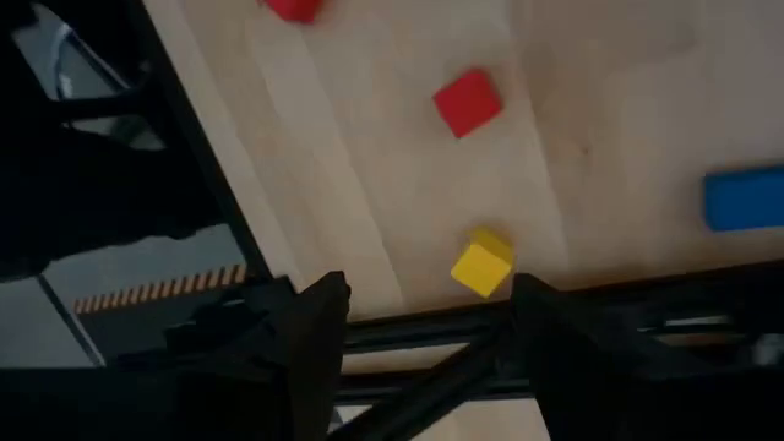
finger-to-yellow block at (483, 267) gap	155 millimetres
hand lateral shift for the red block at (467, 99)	Right 30 millimetres
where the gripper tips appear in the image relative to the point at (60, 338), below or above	Above
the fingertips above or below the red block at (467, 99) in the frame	Below
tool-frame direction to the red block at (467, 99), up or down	Up
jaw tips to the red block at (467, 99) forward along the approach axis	137 millimetres
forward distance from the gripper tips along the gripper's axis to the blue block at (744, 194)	107 millimetres
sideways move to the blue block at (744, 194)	Right 176 millimetres
